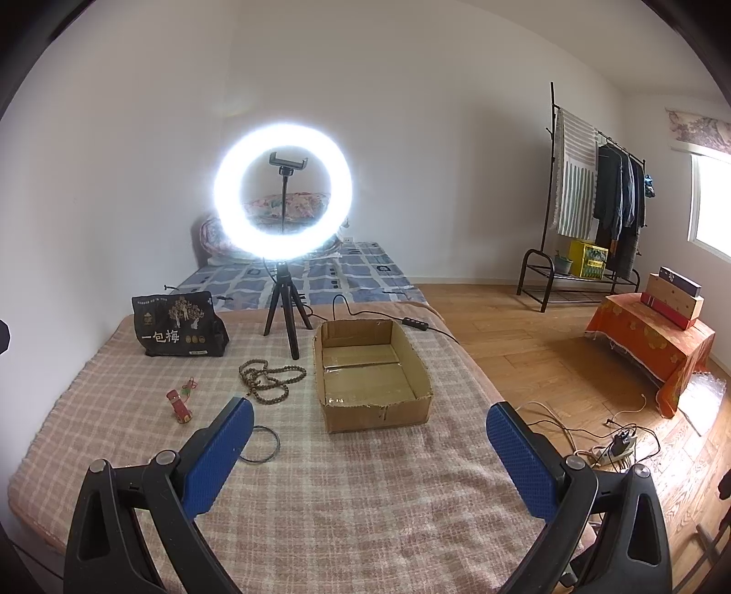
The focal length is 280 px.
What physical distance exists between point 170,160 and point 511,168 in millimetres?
2165

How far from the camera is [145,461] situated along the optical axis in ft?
0.958

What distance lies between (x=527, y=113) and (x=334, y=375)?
237.4cm

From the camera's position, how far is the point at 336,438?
396 millimetres

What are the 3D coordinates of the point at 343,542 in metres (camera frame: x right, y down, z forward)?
(-0.028, 0.260, 0.247)

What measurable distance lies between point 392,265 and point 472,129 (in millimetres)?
1260

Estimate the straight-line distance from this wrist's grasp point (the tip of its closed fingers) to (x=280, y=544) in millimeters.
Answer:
269

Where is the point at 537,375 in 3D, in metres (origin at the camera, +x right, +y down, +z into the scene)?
(0.749, 0.256, 1.056)

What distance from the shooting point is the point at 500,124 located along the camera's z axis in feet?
5.071

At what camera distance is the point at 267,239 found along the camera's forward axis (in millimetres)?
517

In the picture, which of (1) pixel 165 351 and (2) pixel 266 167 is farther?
(2) pixel 266 167

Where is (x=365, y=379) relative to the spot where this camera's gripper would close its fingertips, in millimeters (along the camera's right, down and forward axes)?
(-5, 79, 390)

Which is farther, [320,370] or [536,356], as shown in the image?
[536,356]

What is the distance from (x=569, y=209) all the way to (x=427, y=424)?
6.458ft

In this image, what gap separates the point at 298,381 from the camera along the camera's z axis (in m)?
0.514

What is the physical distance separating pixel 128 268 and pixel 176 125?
2.217ft

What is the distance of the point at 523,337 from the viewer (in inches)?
53.40

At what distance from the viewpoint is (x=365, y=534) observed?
0.256 metres

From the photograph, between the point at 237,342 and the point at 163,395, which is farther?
the point at 237,342

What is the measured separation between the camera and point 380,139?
155.5cm

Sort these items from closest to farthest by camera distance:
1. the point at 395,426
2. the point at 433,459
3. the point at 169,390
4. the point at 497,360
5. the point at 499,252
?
the point at 433,459, the point at 395,426, the point at 169,390, the point at 497,360, the point at 499,252

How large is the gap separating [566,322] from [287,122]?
223.1 cm

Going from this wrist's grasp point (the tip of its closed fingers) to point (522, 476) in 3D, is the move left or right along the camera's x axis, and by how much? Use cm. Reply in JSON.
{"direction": "right", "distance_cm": 4.9}

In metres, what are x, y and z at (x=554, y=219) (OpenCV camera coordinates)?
(1.300, -0.684, 1.556)

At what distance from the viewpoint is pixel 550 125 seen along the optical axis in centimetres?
154.8

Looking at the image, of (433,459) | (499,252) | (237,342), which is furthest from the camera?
(499,252)

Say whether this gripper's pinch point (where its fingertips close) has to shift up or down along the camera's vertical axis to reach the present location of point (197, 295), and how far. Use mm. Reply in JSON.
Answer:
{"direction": "up", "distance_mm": 83}
